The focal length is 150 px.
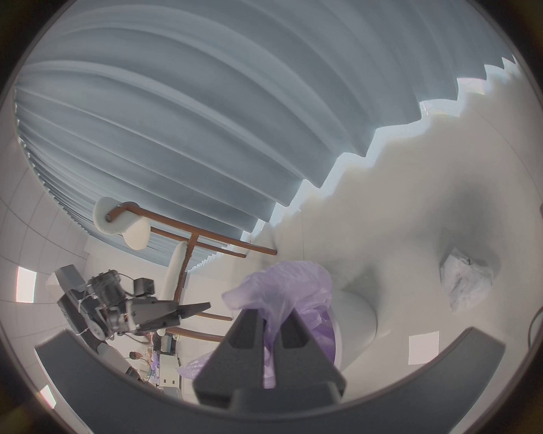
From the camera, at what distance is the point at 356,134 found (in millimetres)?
402

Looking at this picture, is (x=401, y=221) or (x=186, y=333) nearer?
(x=401, y=221)

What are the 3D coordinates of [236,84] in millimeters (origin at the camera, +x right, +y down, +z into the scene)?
(-99, -382, 329)

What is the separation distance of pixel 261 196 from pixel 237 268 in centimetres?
56.7

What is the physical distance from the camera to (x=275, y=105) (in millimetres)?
391

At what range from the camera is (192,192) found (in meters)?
0.737

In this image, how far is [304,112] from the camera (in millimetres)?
409

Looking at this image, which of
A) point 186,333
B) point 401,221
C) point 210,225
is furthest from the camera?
point 210,225

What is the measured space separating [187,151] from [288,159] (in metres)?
0.367

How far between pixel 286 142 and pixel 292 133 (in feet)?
0.125

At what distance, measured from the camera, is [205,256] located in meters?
1.706

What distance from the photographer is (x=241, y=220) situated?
2.971ft

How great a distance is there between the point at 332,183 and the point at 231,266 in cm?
92.2

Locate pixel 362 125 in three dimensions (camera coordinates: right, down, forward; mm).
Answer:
(298, -297, 379)

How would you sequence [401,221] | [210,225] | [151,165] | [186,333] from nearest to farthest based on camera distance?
[401,221]
[186,333]
[151,165]
[210,225]

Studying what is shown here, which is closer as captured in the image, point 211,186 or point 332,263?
point 332,263

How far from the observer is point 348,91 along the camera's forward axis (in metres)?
0.299

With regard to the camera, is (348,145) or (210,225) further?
(210,225)

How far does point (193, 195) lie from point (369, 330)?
0.898 m

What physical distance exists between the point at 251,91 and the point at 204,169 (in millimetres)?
390

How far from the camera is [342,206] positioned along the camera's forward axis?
48.7 centimetres

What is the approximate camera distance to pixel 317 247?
0.523m

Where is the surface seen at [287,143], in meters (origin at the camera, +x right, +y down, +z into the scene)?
(0.055, -0.244, 0.455)
